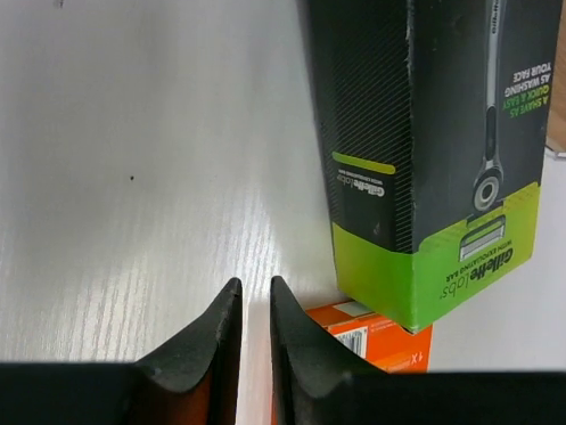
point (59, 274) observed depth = 6 inches
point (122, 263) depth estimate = 7 inches
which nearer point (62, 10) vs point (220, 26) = point (62, 10)
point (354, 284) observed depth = 9 inches
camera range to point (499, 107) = 8 inches
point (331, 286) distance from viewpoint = 10 inches
